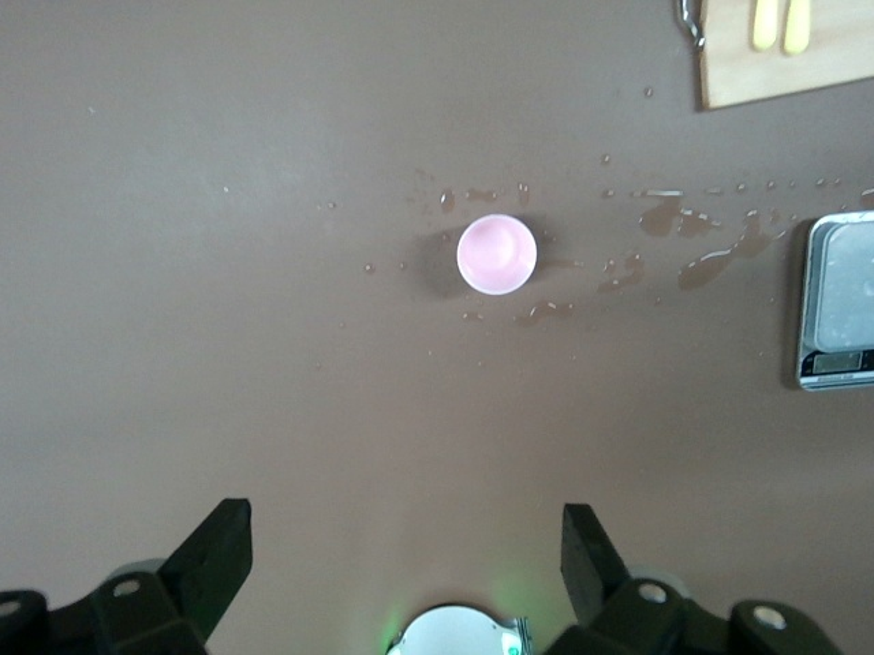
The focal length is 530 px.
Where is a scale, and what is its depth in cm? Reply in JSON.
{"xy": [836, 341], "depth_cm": 58.7}
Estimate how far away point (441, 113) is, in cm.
55.7
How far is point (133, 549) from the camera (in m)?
0.705
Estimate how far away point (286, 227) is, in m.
0.589
